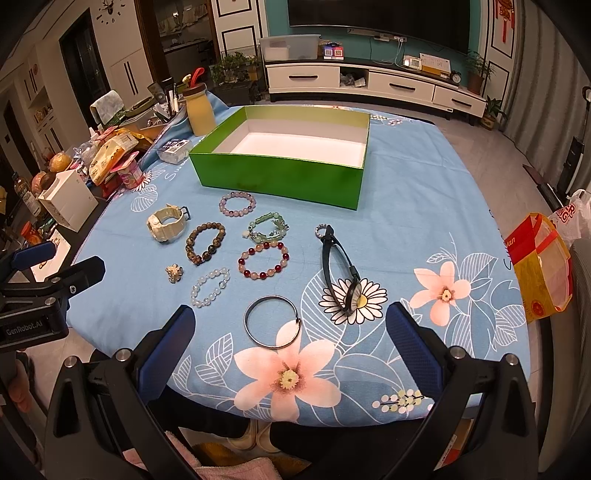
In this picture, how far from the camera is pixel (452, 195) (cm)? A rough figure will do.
Roughly 33 cm

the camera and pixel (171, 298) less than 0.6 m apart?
Yes

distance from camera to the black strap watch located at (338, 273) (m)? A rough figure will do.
Roughly 0.26 m

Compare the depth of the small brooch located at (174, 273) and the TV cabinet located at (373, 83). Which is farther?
The TV cabinet

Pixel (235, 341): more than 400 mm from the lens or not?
No

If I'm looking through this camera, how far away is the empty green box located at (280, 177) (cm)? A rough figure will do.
Roughly 31 cm

